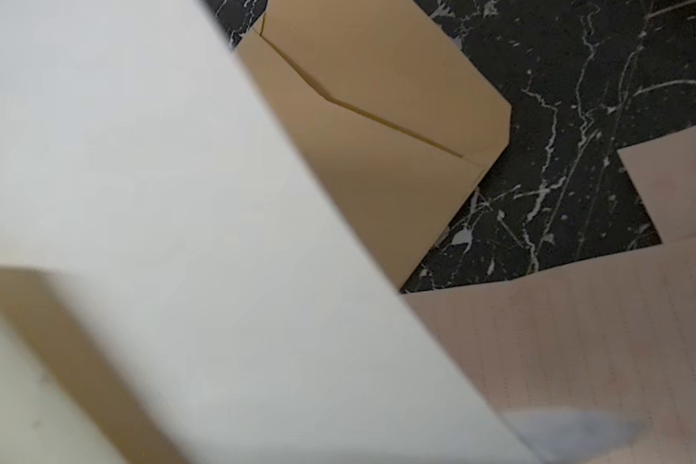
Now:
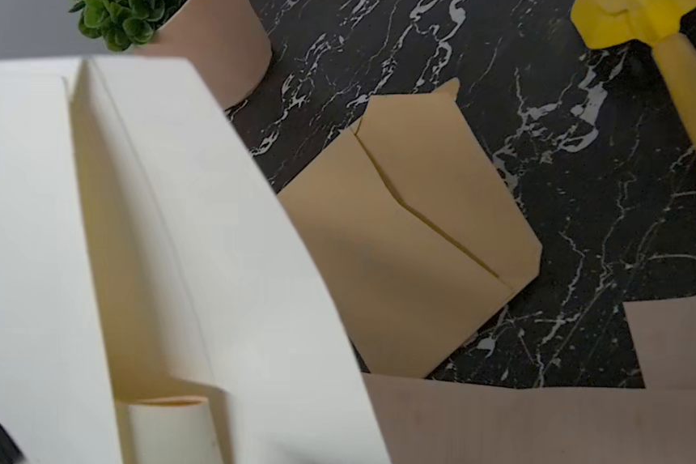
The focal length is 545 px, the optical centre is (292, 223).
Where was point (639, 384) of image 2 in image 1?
[653, 240]
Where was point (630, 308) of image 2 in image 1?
[625, 155]
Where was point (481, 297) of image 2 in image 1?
[448, 182]
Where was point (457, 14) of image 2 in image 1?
out of view
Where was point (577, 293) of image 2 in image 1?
[557, 154]
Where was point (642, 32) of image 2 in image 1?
out of view
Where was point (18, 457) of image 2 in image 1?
moved
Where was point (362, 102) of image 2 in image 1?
out of view
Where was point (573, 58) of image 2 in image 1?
out of view
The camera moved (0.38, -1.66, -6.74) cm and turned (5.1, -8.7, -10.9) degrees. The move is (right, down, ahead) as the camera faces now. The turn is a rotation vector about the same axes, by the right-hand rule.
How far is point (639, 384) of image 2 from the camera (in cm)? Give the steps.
Same point in image 1: (653, 240)
Lens distortion: small, but non-square pixels can throw off triangulation
Depth ≈ 25.5 cm
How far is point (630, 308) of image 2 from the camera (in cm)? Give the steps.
Same point in image 1: (625, 155)
Lens distortion: small
With the camera's turn undone = (625, 155) rotated by (-5.1, 8.7, 10.9) degrees = (753, 278)
Disparity in x = 753 - 630 = 123 px
Pixels from centre = 753 - 292 = 461 px
Depth = (focal length × move right - pixels from centre × move ahead) / disparity = (545 × 0.38 - 461 × (-6.74)) / 123 = (207.1 - (-3107.14)) / 123 = 3314.24 / 123 = 26.9 cm
